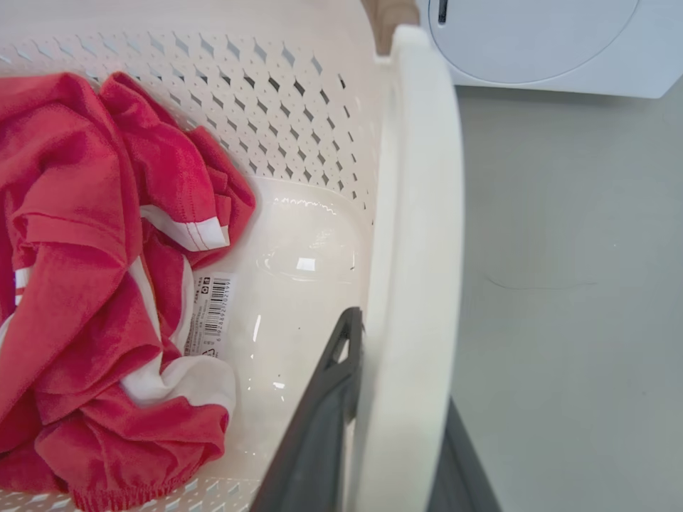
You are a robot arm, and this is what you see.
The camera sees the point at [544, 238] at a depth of 7.5 in.
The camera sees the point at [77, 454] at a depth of 5.9 in.
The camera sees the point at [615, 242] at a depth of 7.2 in.
